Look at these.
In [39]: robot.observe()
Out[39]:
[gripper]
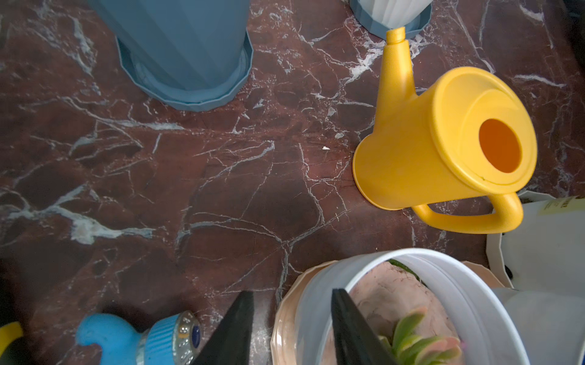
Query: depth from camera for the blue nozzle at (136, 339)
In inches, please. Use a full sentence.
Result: Along the camera's viewing axis, the blue nozzle at (136, 339) is 6.2 inches out.
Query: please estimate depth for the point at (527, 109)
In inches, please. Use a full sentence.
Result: From where the picture was taken, the point at (527, 109) is about 13.7 inches away.
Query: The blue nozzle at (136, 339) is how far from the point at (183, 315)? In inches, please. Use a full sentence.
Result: Between the point at (183, 315) and the blue nozzle at (136, 339), the distance is 1.4 inches.
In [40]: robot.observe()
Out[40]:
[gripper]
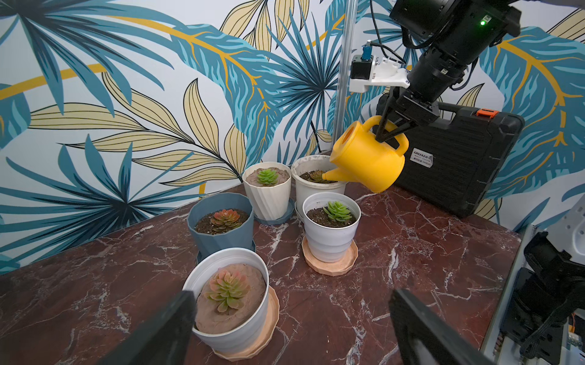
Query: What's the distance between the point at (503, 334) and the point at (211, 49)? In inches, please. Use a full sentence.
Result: Going straight from the point at (503, 334) to the point at (211, 49) covers 34.8 inches.
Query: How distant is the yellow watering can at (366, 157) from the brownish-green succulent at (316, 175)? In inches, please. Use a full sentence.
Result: distance from the brownish-green succulent at (316, 175) to the yellow watering can at (366, 157) is roughly 8.3 inches
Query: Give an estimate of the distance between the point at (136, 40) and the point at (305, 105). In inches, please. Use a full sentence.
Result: Going straight from the point at (136, 40) to the point at (305, 105) covers 22.7 inches.
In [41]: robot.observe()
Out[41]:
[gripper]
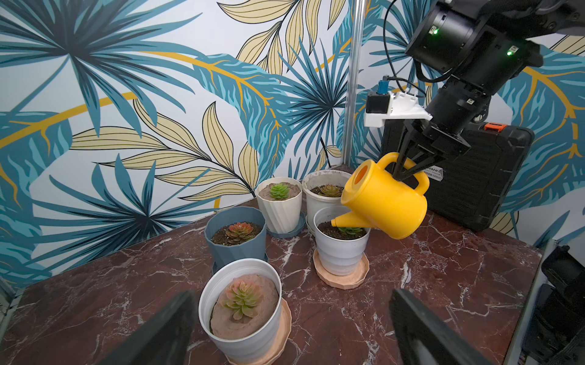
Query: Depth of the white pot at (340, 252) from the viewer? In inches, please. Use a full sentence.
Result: Looking through the camera, the white pot at (340, 252) is about 17.1 inches away.
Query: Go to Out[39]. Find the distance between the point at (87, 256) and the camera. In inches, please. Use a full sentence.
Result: In camera coordinates, the point at (87, 256) has a depth of 7.1 inches.
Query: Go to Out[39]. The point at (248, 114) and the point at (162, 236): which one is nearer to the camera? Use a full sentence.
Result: Of the point at (248, 114) and the point at (162, 236), the camera is closer to the point at (162, 236).
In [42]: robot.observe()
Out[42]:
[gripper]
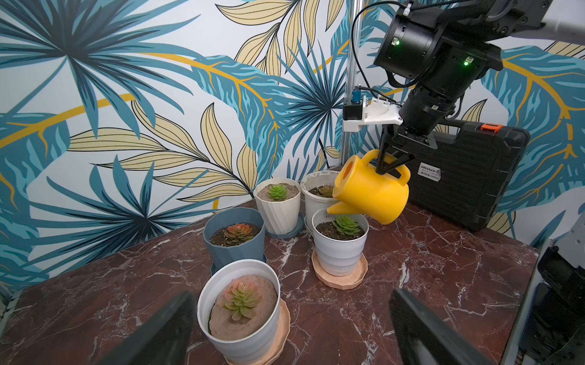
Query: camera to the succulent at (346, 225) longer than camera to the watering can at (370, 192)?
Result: yes
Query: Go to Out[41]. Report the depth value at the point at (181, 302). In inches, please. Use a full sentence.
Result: The estimated depth of the point at (181, 302) from the camera is 3.4 inches.
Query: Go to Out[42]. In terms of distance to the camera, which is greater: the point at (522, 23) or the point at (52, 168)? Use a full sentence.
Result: When the point at (522, 23) and the point at (52, 168) are compared by camera distance, the farther is the point at (52, 168).
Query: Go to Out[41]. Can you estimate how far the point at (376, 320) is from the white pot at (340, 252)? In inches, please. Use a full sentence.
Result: Taking depth into account, the white pot at (340, 252) and the point at (376, 320) are 5.3 inches apart.
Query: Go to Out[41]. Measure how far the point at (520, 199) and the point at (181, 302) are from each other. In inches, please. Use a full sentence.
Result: The straight-line distance between the point at (520, 199) and the point at (181, 302) is 35.0 inches.
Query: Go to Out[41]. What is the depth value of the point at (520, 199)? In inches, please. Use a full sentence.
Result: The distance from the camera to the point at (520, 199) is 23.9 inches.
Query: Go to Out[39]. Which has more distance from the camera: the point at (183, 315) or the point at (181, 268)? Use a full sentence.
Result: For the point at (181, 268) versus the point at (183, 315), the deeper object is the point at (181, 268).
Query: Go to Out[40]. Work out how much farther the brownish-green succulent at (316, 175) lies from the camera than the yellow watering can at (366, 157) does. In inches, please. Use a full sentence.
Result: The extra depth of the brownish-green succulent at (316, 175) over the yellow watering can at (366, 157) is 7.7 inches.
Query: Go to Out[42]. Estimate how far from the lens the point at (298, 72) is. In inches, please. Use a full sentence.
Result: The distance between the lens and the point at (298, 72) is 30.9 inches.
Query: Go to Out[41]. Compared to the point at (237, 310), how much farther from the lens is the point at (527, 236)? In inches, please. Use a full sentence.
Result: Behind the point at (237, 310), at a greater camera distance, sits the point at (527, 236), by 11.6 inches.
